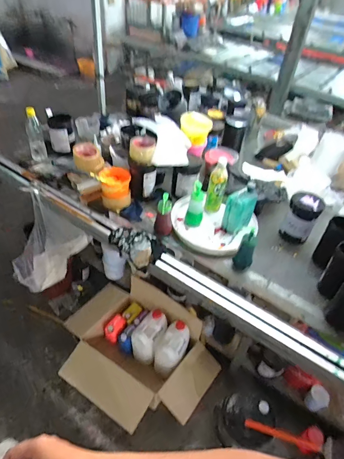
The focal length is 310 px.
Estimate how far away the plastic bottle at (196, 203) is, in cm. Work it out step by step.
Endpoints: (200, 181), (188, 227)
Physical size ≈ 16.3 cm
Apparent size = √((200 − 188)² + (227 − 181)²) = 48 px
Distance = focal length × physical size / apparent size = 310 × 16.3 / 48 = 105.3 cm
